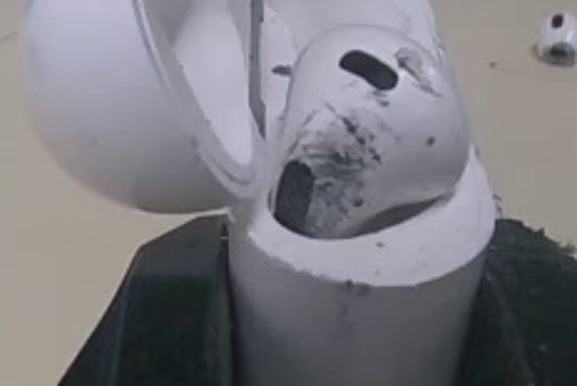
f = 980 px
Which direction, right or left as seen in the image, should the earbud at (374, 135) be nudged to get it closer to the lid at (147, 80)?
Left
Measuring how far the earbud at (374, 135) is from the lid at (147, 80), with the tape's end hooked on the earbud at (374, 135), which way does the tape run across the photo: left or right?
Left
